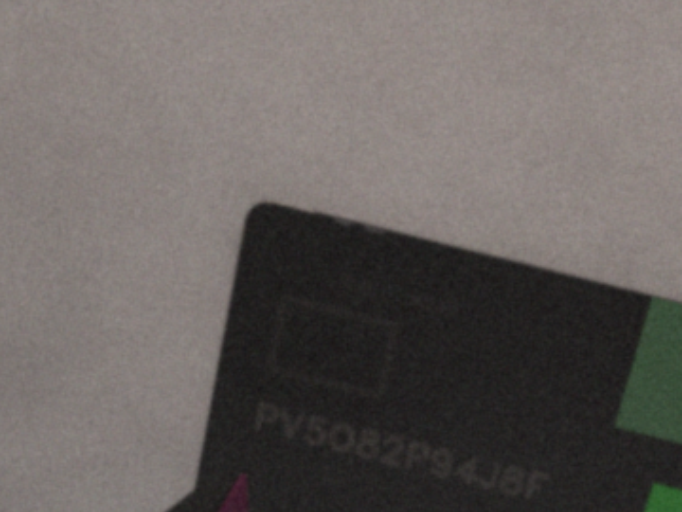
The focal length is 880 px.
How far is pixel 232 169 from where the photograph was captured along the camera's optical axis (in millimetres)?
119

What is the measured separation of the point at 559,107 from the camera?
107 mm

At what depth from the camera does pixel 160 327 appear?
4.99 inches

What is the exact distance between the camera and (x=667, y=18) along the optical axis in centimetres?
10.2

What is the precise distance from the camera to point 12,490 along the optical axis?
138 millimetres

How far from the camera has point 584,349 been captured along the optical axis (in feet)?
0.374

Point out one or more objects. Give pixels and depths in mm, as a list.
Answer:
- card (518,440): 119 mm

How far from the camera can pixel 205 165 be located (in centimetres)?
11.9

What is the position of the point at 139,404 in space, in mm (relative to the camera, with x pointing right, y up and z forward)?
(-27, -21, 130)

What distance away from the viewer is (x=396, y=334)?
0.119 metres
